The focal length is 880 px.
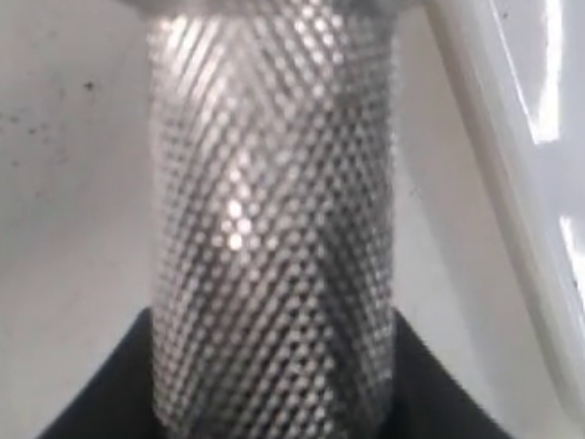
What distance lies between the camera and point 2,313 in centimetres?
12.4

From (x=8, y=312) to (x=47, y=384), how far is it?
1.3 centimetres

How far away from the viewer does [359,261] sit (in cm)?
8.4

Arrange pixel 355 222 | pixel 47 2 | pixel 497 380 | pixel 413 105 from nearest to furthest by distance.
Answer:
pixel 355 222, pixel 47 2, pixel 413 105, pixel 497 380

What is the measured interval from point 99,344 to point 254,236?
6.2 centimetres

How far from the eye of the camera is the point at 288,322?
0.266 ft

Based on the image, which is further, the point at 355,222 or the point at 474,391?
the point at 474,391

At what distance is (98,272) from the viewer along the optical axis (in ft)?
0.433

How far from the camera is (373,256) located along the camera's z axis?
85 mm

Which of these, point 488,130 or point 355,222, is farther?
point 488,130

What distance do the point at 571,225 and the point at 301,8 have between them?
0.496 ft

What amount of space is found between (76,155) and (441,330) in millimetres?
94

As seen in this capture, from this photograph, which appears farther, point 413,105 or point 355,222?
point 413,105

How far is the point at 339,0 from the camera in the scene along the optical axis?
7.8 centimetres

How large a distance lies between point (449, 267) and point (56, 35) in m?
0.101

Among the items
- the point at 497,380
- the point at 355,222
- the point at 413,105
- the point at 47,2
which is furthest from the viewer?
the point at 497,380

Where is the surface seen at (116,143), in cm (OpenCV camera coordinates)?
(-2.6, -1.1, 13.0)

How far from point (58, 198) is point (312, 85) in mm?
60

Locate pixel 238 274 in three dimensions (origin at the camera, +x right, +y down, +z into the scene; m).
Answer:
(-0.005, 0.005, 0.081)

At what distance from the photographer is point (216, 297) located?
8.2 centimetres

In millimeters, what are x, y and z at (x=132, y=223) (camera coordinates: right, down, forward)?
(-24, 1, 134)

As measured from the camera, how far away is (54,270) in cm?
12.8

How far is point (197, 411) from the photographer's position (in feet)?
0.275
